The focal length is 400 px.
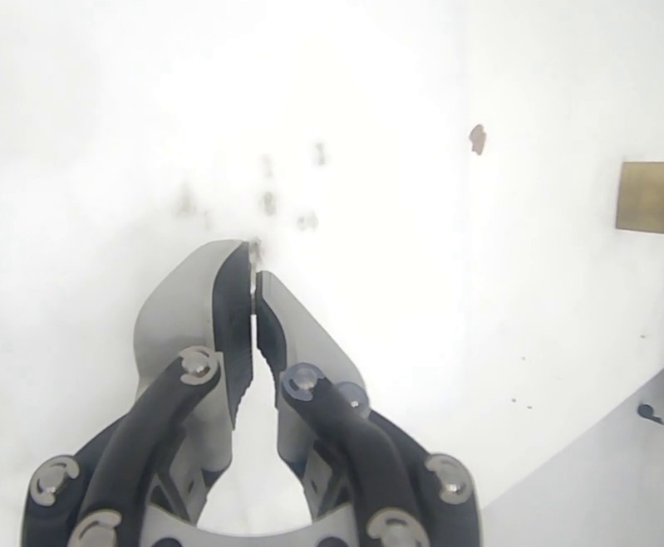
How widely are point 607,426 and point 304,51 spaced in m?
2.166

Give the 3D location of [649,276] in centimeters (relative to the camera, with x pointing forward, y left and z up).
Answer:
(33.9, -24.6, -0.3)

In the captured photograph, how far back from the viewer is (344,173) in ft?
0.543

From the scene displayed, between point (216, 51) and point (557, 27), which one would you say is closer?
point (216, 51)

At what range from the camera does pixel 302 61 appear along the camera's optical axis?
0.146 m

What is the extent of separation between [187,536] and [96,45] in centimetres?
12.9

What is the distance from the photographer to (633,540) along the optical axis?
2421 millimetres

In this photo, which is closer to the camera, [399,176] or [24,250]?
[24,250]

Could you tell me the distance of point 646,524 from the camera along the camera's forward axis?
245.5 cm

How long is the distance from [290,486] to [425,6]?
223mm

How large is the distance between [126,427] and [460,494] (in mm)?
64

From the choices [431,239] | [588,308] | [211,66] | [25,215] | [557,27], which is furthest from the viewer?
[588,308]

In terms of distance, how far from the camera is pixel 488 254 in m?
0.228

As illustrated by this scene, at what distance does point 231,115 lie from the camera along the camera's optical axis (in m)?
0.134

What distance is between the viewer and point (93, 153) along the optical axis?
0.111 m

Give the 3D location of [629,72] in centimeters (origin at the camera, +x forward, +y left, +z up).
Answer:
(26.8, -18.6, 12.5)

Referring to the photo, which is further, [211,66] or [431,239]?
[431,239]

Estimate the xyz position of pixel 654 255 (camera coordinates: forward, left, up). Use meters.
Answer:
(0.336, -0.247, 0.014)

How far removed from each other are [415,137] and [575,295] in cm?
17.7

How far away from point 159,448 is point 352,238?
0.122m

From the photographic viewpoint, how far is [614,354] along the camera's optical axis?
0.336m

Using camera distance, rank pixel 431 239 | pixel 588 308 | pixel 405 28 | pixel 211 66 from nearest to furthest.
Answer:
pixel 211 66
pixel 405 28
pixel 431 239
pixel 588 308

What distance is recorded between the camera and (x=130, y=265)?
4.88 inches
